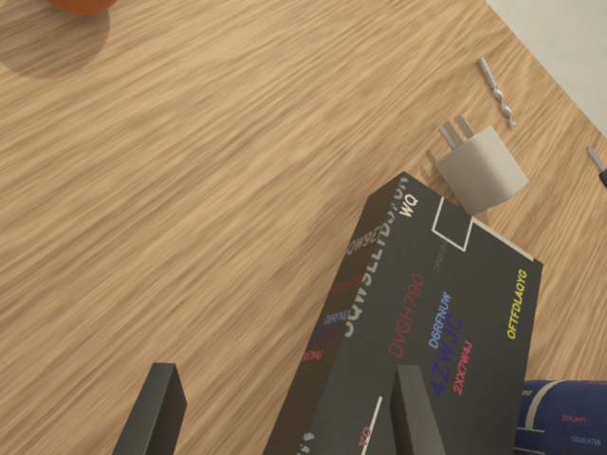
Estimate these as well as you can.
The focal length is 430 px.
What depth does the camera see the charger at [479, 167] at? Use millimeters.
Answer: roughly 265 mm
Is the distance from the camera to the key at [598, 165] smaller than the distance from the camera to the spot at pixel [23, 323]? (Y/N)
Answer: N
Estimate the distance that separates the key at [598, 165] and the spot at pixel [28, 354]. Use millimeters.
Answer: roughly 425 mm
I need to know which of the box at [424, 316] and the spot at pixel [535, 375] is farther from the camera.
Answer: the spot at pixel [535, 375]
Relative to the spot at pixel [308, 403], how far back does the spot at pixel [271, 223] sit? Use millimeters.
Answer: roughly 53 mm
I want to know how far the spot at pixel [82, 332] is from the camera. Use millimeters.
Answer: roughly 185 mm
the camera and the spot at pixel [28, 354] less than 440 mm apart? (Y/N)
Answer: Y
